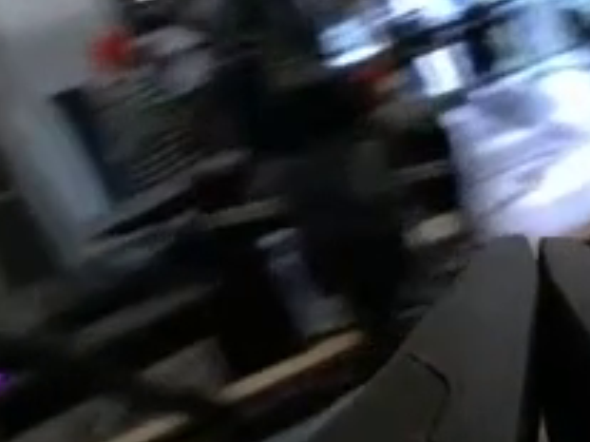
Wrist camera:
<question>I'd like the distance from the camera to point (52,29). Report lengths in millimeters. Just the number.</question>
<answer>4661</answer>
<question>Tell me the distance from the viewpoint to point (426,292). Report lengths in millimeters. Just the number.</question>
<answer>770</answer>
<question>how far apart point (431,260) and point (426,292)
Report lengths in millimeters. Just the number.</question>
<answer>27</answer>
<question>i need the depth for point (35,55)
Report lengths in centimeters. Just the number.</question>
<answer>464.0</answer>
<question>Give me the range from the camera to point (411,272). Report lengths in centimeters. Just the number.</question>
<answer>76.4</answer>
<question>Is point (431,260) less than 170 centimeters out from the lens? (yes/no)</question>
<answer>Yes.</answer>
